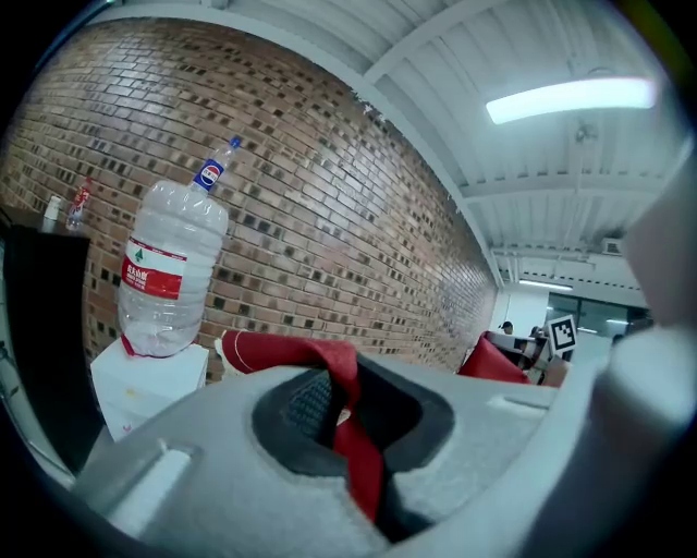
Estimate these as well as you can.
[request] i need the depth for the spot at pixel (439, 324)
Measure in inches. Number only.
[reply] 63.3
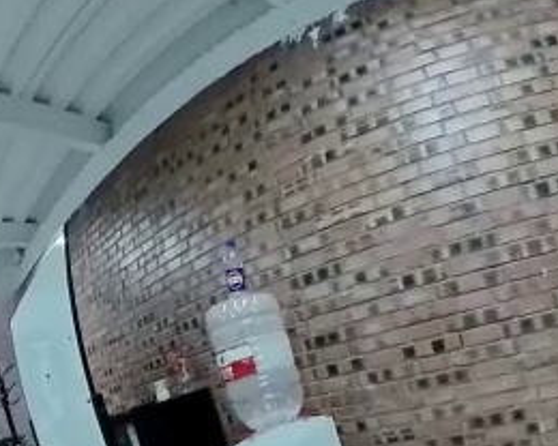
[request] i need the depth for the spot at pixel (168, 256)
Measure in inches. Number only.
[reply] 69.8
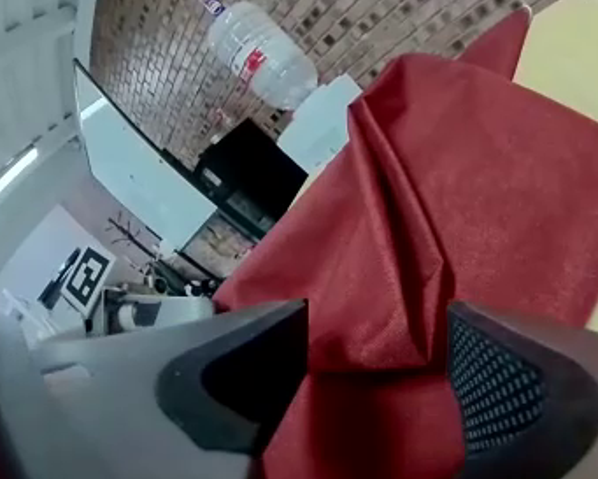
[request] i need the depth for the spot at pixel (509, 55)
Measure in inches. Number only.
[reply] 7.2
